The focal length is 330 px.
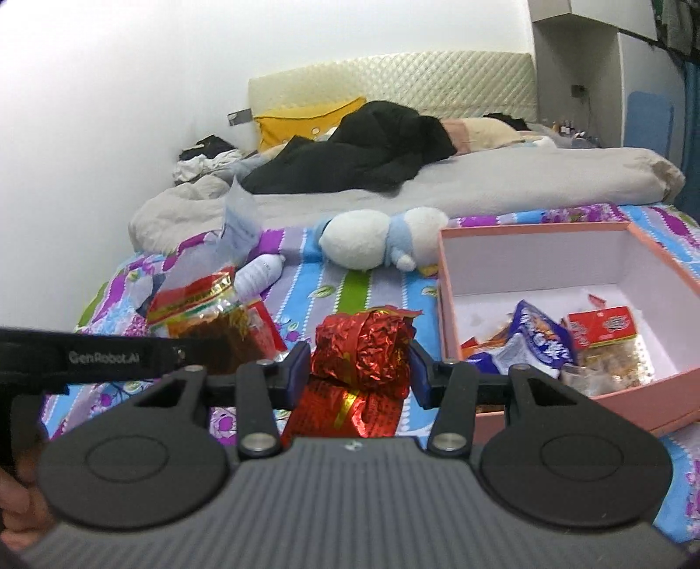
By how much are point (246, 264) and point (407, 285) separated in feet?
1.001

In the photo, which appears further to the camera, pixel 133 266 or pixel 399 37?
pixel 399 37

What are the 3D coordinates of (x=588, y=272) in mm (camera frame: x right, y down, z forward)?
(378, 3, 428)

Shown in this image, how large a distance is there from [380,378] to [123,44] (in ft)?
6.389

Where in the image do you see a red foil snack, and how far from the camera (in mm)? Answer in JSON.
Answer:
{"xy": [364, 350], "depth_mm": 129}

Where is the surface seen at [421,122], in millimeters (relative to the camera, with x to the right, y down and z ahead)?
(200, -441, 884)

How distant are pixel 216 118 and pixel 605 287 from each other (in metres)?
2.274

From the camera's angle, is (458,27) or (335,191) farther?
(458,27)

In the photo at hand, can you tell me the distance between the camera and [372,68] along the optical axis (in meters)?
1.655

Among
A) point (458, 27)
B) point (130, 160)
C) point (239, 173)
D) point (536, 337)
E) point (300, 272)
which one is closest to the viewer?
point (536, 337)

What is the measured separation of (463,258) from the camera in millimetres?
455

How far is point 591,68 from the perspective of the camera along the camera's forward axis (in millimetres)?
1354

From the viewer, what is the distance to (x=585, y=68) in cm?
142.0

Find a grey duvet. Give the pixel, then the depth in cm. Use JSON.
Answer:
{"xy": [525, 179], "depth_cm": 71.1}

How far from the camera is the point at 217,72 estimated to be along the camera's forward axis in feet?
5.678

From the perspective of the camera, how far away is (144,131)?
136.7 centimetres

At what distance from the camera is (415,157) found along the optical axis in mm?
923

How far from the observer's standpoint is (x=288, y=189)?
0.850 m

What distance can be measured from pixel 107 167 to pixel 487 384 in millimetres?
1646
